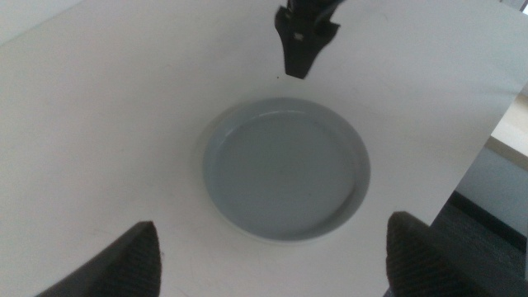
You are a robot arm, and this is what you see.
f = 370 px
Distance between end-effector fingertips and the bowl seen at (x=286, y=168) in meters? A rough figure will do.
About 0.32 meters straight-line.
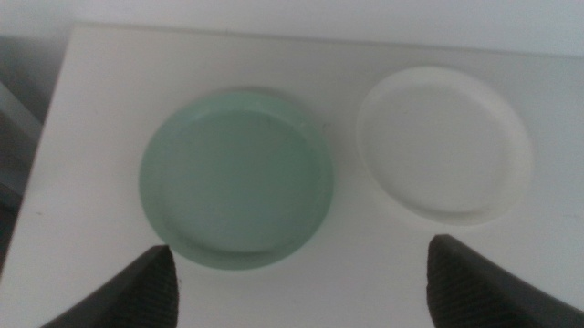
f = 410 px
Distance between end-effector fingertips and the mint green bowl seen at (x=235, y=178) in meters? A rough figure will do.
About 0.31 meters straight-line.
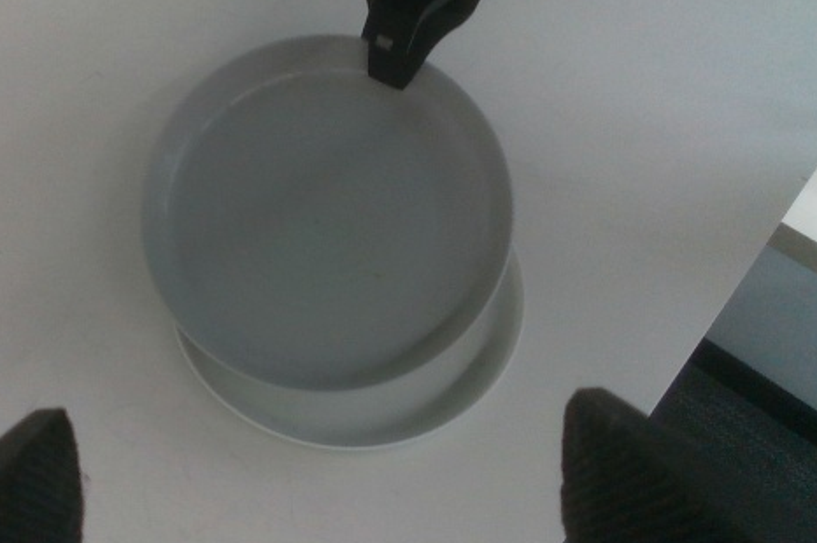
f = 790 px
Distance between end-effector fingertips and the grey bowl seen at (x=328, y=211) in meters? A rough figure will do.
About 0.30 meters straight-line.
